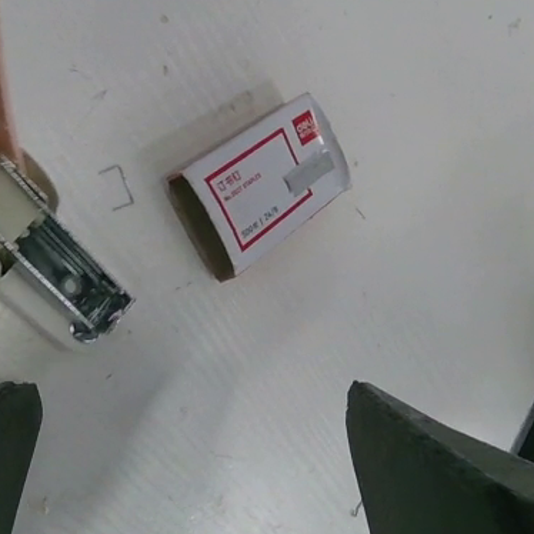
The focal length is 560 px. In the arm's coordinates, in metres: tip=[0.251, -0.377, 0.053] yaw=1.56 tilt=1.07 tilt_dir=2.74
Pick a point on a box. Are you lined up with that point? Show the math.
Box: pixel (239, 199)
Spot straight below the gripper: (130, 389)
Offset right in the picture ≈ 0.029 m
Offset up in the picture ≈ 0.061 m
Picture right, in the arm's axes = (cos(yaw), sin(yaw)) = (cos(1.56), sin(1.56)) = (0.011, 1.000)
Picture up, in the arm's axes = (-sin(yaw), cos(yaw)) = (-1.000, 0.011)
Move = offset right × picture right + offset up × picture up = 0.029 × (0.011, 1.000) + 0.061 × (-1.000, 0.011) = (-0.061, 0.030) m
Target = tip + move = (0.251, -0.377) + (-0.061, 0.030) = (0.190, -0.347) m
Distance to move = √((-0.061)² + 0.030²) = 0.068 m
Lined up (within 0.02 m)? 0.068 ≥ 0.02, so no
